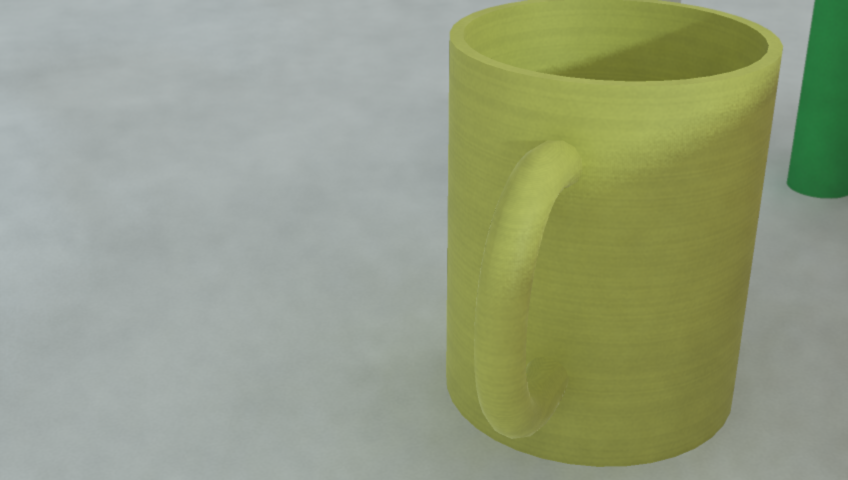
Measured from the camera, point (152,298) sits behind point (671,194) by 10.0 cm.
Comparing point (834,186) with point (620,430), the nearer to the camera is point (620,430).
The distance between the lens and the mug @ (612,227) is 22.7 cm.
